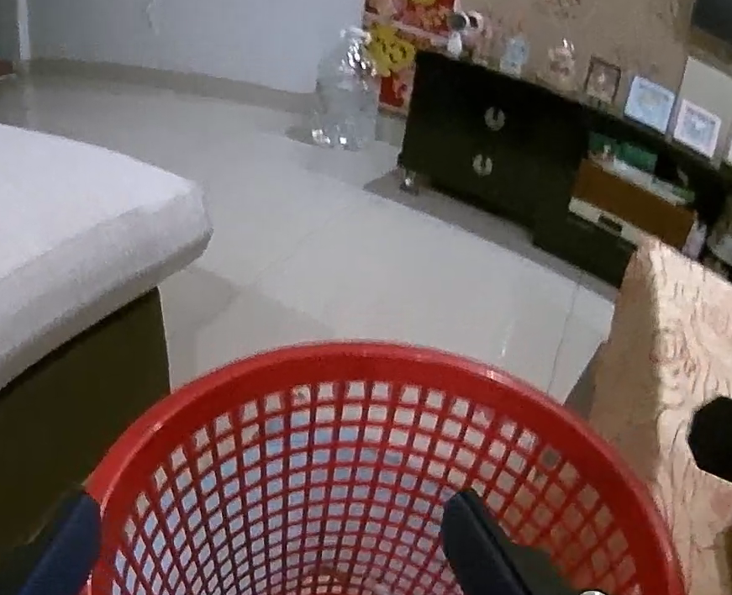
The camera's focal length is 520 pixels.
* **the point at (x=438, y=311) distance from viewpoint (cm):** 108.0
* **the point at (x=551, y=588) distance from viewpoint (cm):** 7.6
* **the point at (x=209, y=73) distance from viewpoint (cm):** 221.2
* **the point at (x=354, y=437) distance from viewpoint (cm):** 24.0
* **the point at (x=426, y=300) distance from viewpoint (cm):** 110.5
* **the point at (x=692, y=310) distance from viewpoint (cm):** 47.4
